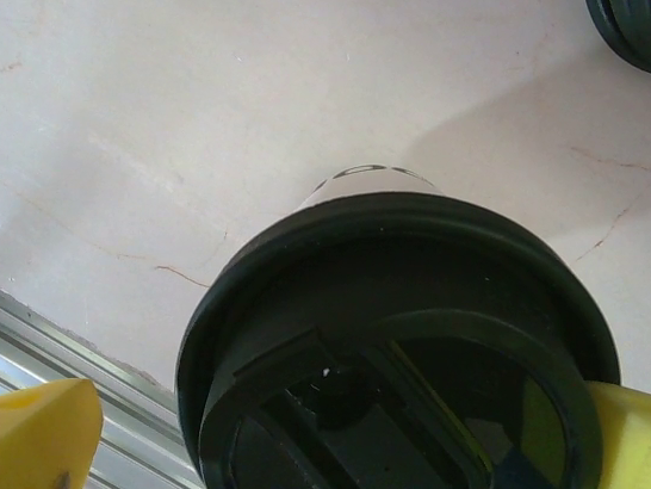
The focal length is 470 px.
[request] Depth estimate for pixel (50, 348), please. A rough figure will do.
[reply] Approximately 25 cm
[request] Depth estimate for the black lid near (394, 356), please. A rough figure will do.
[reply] Approximately 8 cm
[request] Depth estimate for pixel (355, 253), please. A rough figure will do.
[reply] Approximately 9 cm
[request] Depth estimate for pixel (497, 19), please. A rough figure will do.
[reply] Approximately 17 cm
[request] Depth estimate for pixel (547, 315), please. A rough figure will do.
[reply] Approximately 9 cm
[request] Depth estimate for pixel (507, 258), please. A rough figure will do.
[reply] Approximately 9 cm
